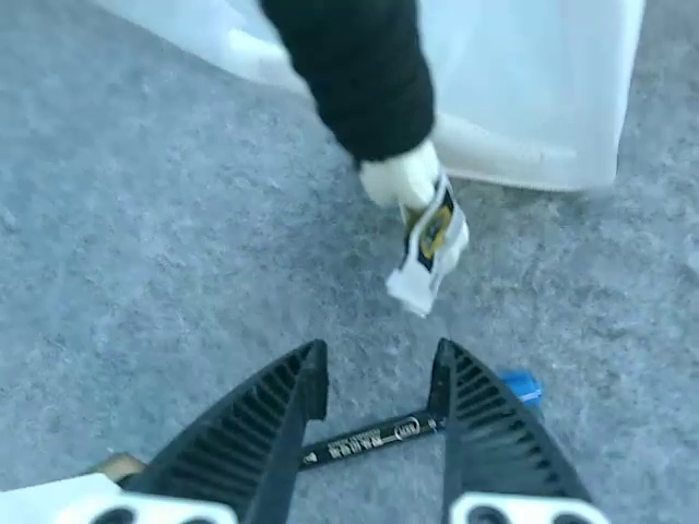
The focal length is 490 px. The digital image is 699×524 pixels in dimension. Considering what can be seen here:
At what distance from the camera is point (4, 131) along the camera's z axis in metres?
0.355

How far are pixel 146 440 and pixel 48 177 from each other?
194 millimetres

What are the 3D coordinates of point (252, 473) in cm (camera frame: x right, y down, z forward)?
(-1.9, 3.6, 8.4)

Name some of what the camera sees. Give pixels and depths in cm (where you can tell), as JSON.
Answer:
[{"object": "pen", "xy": [365, 441], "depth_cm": 20.5}, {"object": "pouch", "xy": [523, 86]}, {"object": "small label", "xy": [430, 247]}]

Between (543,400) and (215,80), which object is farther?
(215,80)

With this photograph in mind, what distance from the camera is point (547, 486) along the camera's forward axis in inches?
3.18

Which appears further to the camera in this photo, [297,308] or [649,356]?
[297,308]

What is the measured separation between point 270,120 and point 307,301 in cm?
11.3

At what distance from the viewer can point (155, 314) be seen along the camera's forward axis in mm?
265

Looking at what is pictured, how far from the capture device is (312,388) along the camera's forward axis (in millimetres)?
119

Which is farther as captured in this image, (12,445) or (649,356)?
(12,445)

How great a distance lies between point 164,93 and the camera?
1.046 ft

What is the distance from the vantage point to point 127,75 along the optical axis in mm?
335

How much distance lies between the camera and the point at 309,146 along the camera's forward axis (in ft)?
0.889

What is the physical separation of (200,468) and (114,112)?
309mm

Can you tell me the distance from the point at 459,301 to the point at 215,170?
6.30 inches

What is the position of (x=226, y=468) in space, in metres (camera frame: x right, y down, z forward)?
(-0.023, 0.035, 0.085)

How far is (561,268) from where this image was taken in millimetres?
212
